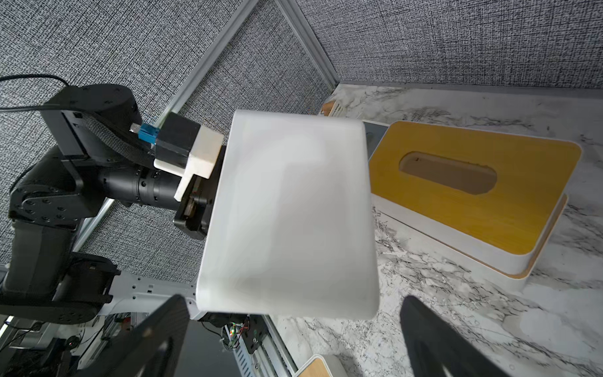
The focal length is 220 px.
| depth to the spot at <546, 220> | 220 mm. |
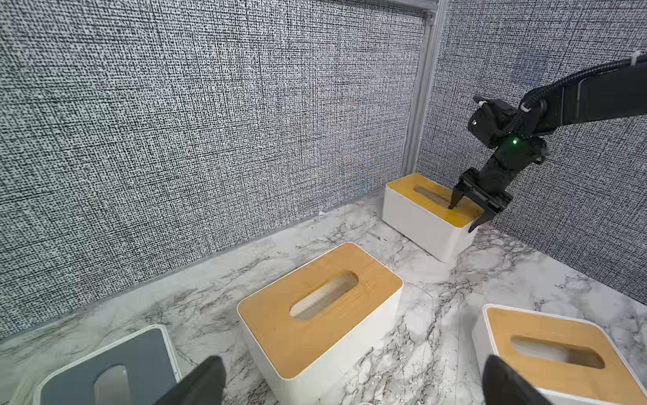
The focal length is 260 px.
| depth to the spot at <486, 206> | 479 mm. |
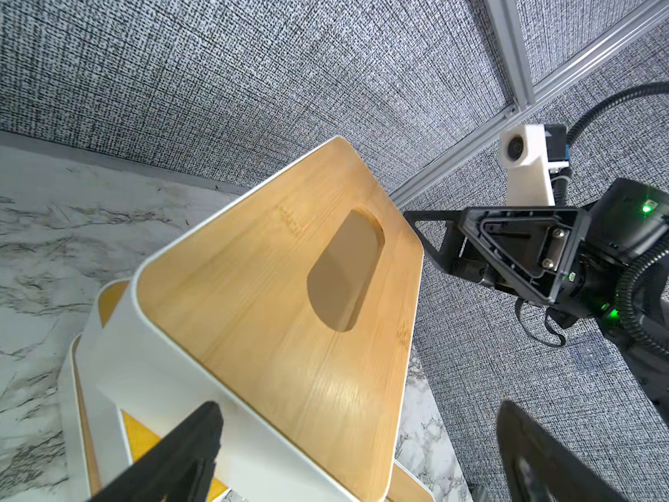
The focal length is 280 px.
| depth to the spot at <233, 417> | 94 mm. |
